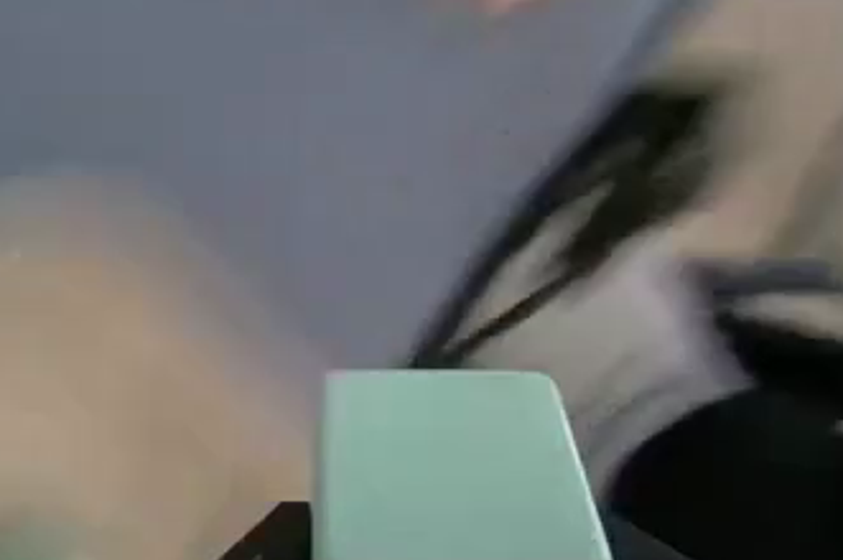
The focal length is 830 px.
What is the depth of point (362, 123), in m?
0.241
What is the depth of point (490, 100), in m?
0.270
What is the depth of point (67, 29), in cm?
18.1
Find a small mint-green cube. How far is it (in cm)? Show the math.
Location: (462, 558)
Edges: (317, 548), (607, 548)
Size in the image = 607 − 317 = 290 px
Real size ≈ 2.9 cm
Depth = focal length × real size ÷ size in the image = 830 × 2.9 ÷ 290 = 8.3 cm
